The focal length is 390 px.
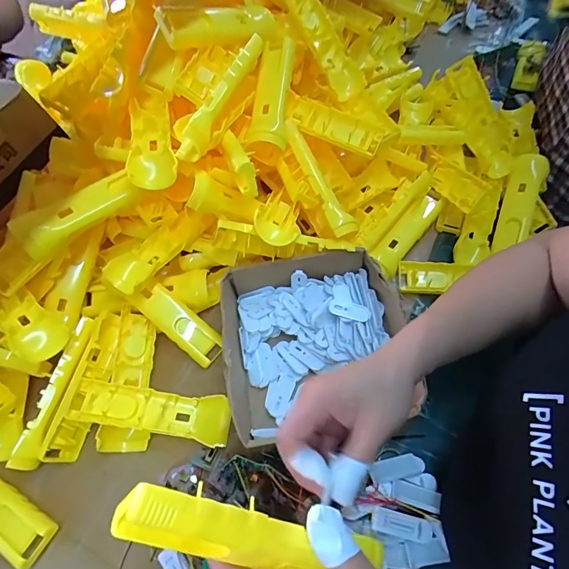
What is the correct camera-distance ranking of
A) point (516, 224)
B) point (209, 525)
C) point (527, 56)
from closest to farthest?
point (209, 525) → point (516, 224) → point (527, 56)

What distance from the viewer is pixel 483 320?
34.4 centimetres

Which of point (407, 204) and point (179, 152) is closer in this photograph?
point (179, 152)

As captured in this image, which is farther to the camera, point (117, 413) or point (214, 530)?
point (117, 413)

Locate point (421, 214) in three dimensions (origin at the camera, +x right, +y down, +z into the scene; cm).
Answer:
(19.4, -10.0, 55.8)

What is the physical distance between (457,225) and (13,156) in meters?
0.566

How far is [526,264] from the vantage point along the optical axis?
35.9cm

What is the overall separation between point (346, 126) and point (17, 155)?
387mm

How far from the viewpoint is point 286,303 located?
0.484 metres

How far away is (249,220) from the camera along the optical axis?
18.60 inches

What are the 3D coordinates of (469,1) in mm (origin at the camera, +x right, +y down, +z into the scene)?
(369, -566, 787)

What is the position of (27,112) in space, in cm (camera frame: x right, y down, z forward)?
(-28.5, -19.1, 43.8)

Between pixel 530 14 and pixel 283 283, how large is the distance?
81.8 cm

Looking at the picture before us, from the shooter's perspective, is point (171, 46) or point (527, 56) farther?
point (527, 56)

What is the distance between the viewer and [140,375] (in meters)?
0.452

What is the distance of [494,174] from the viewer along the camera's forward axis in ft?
1.834

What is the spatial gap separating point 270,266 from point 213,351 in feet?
0.404

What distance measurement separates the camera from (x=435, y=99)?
0.638 metres

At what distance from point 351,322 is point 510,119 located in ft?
1.466

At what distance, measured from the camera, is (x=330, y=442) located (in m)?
0.303

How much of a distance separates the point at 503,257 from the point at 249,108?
33.1 centimetres

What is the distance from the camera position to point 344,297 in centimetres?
47.4

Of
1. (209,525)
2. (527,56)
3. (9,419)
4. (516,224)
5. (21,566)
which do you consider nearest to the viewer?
(209,525)
